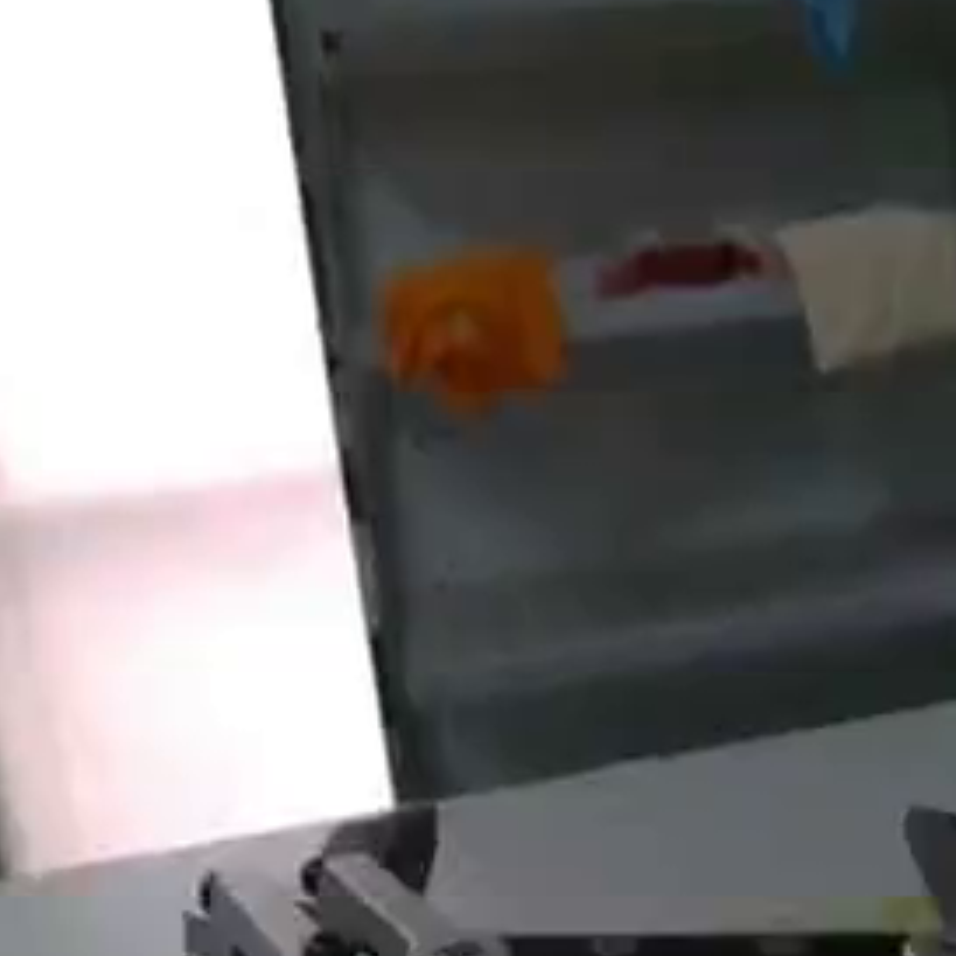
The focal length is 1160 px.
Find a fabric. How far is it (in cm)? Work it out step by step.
Location: (877, 264)
Edge pixels: (863, 210), (899, 353)
Size in the image = √((899 − 863)² + (353 − 210)²) = 147 px
Physical size ≈ 16.0 cm
Distance from the camera = focal length × physical size / size in the image = 1160 × 16.0 / 147 = 126.3 cm
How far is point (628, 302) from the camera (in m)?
1.247
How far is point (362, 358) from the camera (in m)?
1.213
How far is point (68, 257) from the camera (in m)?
1.667
